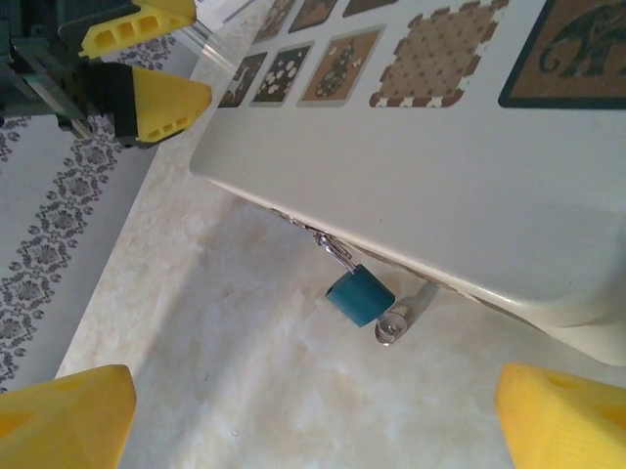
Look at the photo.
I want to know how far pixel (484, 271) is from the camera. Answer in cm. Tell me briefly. From where the picture was taken, pixel (484, 271) is about 8.8 centimeters away.
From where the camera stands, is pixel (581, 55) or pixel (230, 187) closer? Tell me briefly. Weighing pixel (581, 55) against pixel (230, 187) for camera distance, the nearer is pixel (581, 55).
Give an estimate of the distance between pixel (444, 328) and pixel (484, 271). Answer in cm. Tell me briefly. Pixel (484, 271) lies at a distance from pixel (444, 328) of about 9.9 centimeters.
